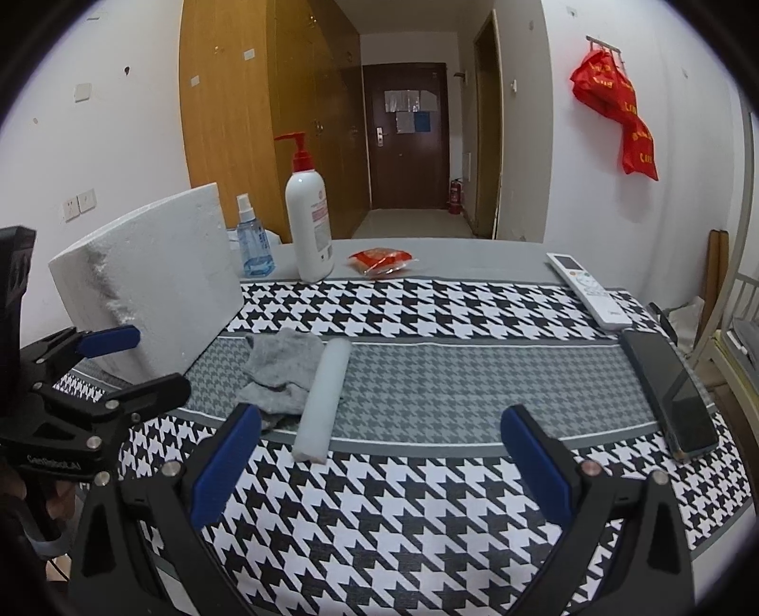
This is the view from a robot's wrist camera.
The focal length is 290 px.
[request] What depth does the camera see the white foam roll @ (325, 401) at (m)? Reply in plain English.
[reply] The distance from the camera to the white foam roll @ (325, 401) is 0.197 meters.
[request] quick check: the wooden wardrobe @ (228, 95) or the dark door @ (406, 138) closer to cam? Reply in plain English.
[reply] Looking at the wooden wardrobe @ (228, 95) and the dark door @ (406, 138), the camera sits closer to the wooden wardrobe.
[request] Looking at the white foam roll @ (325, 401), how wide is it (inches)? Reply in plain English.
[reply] The real width of the white foam roll @ (325, 401) is roughly 0.9 inches.
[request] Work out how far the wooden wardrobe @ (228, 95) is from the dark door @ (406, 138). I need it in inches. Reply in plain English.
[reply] Going straight from the wooden wardrobe @ (228, 95) to the dark door @ (406, 138) covers 105.1 inches.
